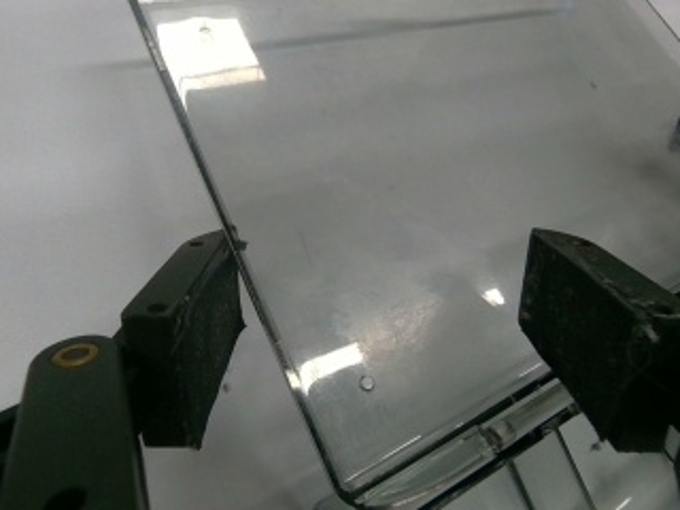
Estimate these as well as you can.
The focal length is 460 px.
The z-distance from the camera to the surface at [69, 37] is 127 mm.
The z-distance from the camera to the lid at [417, 160] is 156 mm.
In camera coordinates, the surface at [143, 66] has a depth of 132 mm.
The surface at [381, 455] sits 109 mm from the camera.
Measured from the camera, the surface at [79, 77] is 125 mm away.
